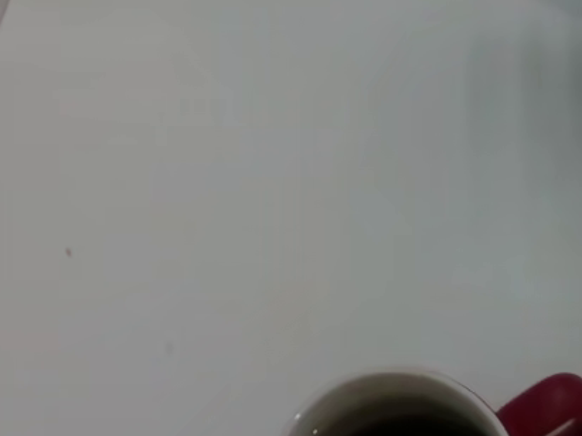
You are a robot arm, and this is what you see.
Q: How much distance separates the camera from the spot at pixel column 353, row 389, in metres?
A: about 0.289 m
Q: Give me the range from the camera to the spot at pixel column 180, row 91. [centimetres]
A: about 51.9 cm
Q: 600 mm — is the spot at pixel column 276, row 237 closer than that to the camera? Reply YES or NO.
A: YES
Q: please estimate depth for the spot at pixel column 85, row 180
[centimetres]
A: about 50.2 cm
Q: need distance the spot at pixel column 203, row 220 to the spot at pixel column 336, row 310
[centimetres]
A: about 9.7 cm
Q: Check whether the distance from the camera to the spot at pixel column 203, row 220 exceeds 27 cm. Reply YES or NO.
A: YES
